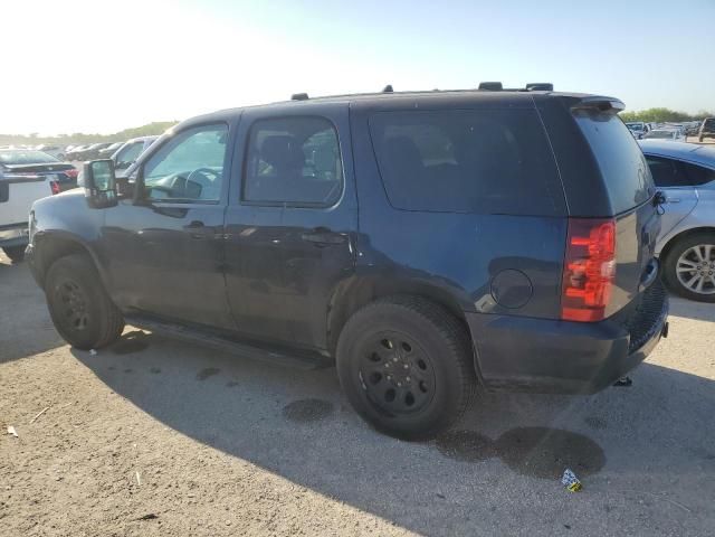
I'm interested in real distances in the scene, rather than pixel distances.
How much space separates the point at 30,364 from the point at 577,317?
4.13m

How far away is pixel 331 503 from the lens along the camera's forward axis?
258cm

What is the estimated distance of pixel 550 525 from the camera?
7.80ft

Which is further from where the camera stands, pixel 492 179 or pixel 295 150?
pixel 295 150

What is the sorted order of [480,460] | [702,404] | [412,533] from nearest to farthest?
[412,533] < [480,460] < [702,404]

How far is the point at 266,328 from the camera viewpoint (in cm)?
346

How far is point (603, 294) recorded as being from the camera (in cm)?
248

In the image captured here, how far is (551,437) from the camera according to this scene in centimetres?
308

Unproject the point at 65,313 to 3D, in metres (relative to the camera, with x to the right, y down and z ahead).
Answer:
(-2.44, 0.38, 4.49)

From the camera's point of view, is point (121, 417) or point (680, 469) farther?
point (121, 417)

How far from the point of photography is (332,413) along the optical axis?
344 centimetres

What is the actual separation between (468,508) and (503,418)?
2.98 feet

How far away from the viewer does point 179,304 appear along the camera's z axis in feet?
12.5

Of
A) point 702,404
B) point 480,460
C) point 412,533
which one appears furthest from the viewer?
point 702,404

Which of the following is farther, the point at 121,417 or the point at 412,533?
the point at 121,417

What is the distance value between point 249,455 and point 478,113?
2204mm

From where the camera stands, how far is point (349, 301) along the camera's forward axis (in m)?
3.13

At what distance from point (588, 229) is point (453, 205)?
2.11 feet

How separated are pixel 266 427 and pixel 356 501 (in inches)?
35.4

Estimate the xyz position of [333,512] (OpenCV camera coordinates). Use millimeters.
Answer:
(-113, 1145, 2520)

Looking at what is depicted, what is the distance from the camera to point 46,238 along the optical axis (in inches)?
174

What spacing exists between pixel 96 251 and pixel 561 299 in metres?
3.38

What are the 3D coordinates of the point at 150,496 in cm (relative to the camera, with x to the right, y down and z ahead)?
(-103, 113, 268)
